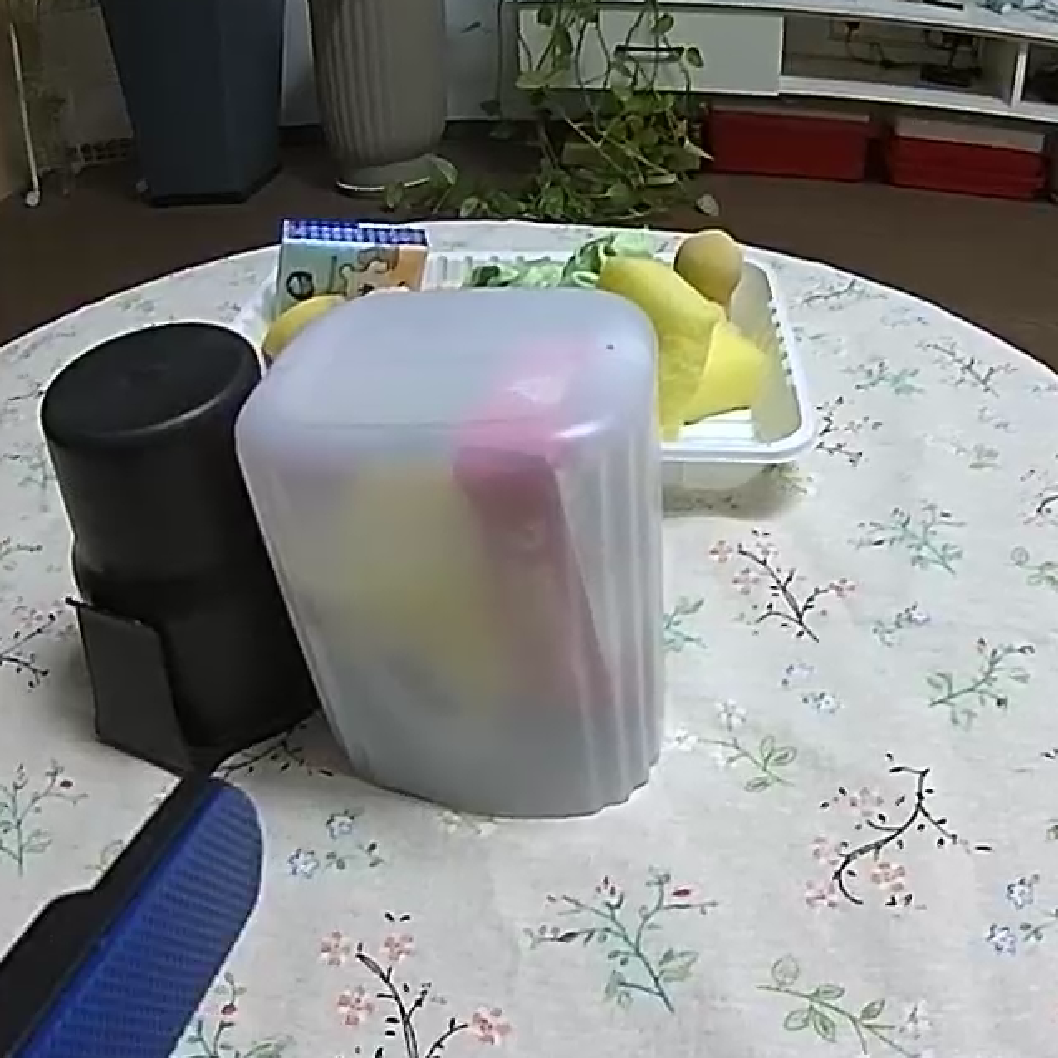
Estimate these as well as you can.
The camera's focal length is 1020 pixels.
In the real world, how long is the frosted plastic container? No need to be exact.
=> 0.15 meters
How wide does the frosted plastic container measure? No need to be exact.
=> 0.10 meters
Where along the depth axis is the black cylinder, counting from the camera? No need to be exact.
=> 0.26 meters
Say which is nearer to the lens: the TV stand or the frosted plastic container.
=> The frosted plastic container
